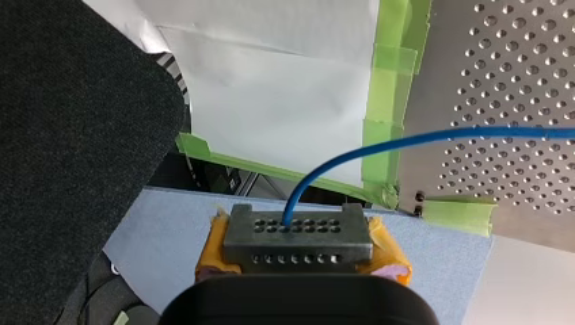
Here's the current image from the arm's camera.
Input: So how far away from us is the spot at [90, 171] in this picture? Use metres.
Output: The depth is 0.461 m.
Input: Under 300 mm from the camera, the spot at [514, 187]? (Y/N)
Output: N.
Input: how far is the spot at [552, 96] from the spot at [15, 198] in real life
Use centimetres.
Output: Looks like 50.8 cm.
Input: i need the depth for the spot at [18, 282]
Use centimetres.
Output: It's 40.4 cm away.
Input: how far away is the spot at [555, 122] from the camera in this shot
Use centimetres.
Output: Looks like 36.2 cm.
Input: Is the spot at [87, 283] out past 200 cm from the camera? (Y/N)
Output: N.
